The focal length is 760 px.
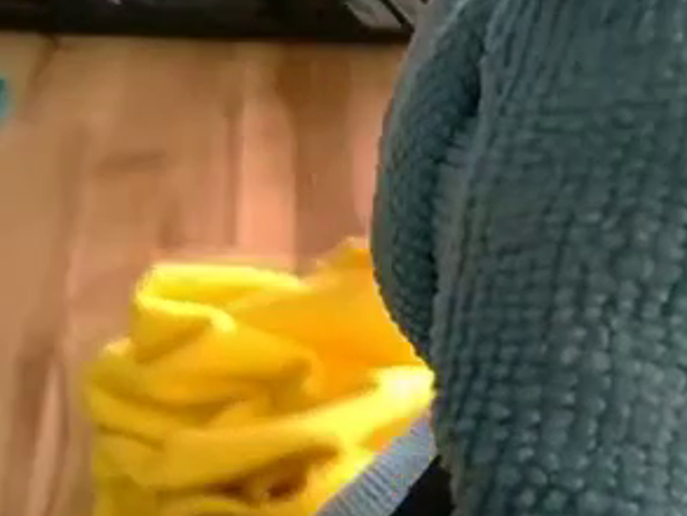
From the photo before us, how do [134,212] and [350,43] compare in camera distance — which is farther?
[350,43]

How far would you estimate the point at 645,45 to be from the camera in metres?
0.066

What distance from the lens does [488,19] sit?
78 millimetres

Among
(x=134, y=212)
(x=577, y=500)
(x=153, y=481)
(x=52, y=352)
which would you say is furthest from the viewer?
(x=134, y=212)

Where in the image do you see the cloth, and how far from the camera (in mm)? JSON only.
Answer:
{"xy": [608, 155], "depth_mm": 66}

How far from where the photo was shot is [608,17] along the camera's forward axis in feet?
0.223

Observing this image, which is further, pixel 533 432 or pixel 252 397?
pixel 252 397

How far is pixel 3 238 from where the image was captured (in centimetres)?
45.6

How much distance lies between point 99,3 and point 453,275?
526 mm

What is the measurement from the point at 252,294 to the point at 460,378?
0.792 feet

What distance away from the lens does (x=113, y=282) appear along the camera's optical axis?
17.32 inches

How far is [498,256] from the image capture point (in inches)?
2.71

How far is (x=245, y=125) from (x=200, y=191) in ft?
0.204

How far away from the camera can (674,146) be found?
6.4 cm

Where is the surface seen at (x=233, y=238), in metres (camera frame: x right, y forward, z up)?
(-0.061, 0.462, 0.011)

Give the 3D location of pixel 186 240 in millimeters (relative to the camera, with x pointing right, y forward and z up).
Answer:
(-87, 459, 9)

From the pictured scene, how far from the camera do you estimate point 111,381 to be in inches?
11.78

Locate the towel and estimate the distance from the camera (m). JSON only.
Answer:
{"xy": [631, 226], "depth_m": 0.064}

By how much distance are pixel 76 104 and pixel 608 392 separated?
1.670 ft
